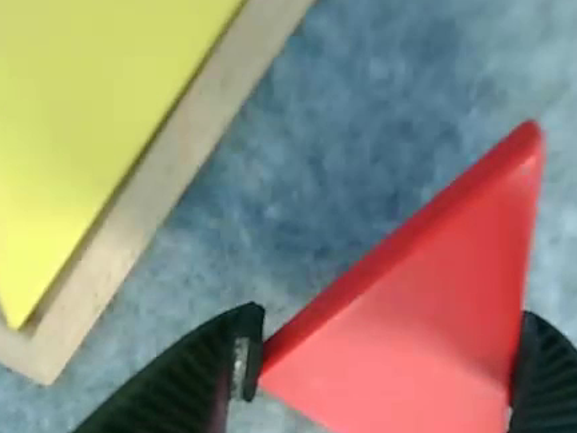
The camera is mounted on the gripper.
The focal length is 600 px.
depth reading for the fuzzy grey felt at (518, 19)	4.4 inches
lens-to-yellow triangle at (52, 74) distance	4.4 inches
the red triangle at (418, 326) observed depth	4.1 inches
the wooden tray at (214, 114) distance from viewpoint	4.5 inches
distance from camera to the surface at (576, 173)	4.9 inches
